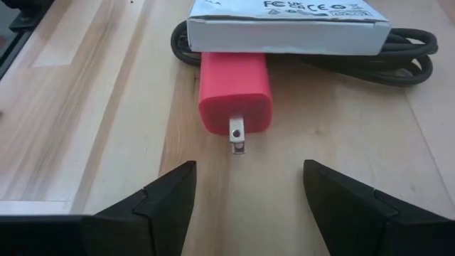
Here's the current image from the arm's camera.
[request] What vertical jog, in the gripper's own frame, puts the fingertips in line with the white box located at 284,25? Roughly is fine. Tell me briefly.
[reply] 6 cm up in the tool frame.
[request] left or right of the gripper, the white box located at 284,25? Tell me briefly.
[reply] I'd say right.
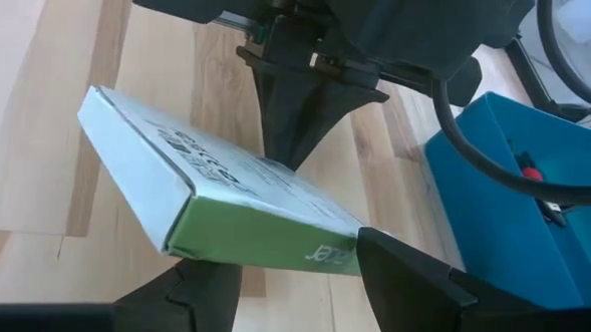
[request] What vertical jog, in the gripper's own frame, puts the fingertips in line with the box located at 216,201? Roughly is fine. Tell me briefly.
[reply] 3 cm up in the tool frame.
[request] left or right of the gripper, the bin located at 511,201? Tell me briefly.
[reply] I'd say right.
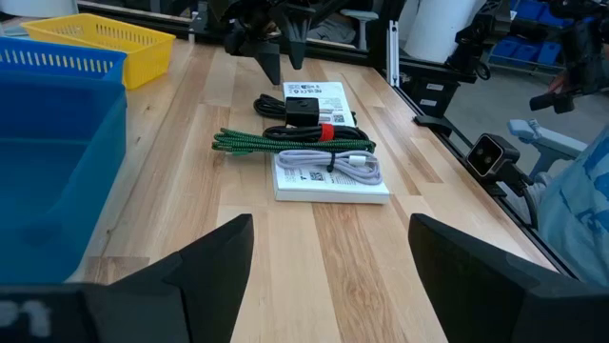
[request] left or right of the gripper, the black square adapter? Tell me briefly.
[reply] I'd say left.
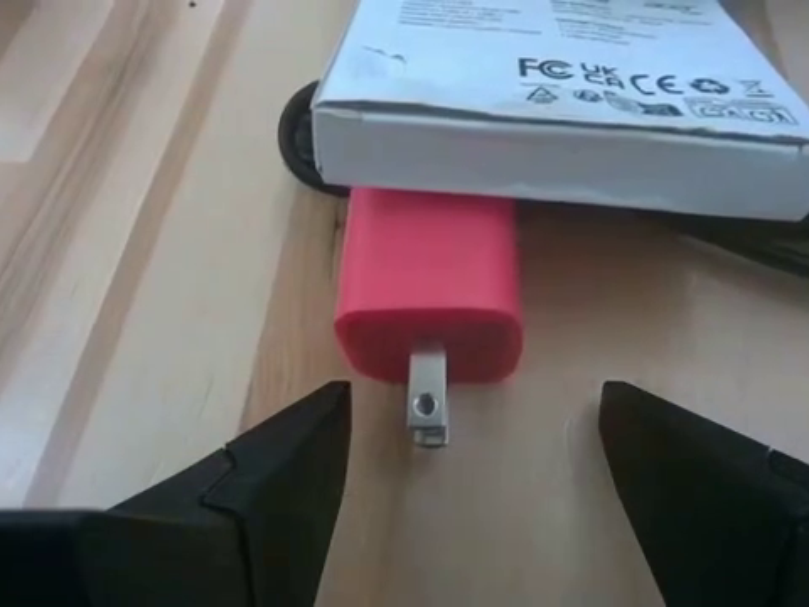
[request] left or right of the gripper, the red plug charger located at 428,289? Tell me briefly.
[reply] I'd say left.
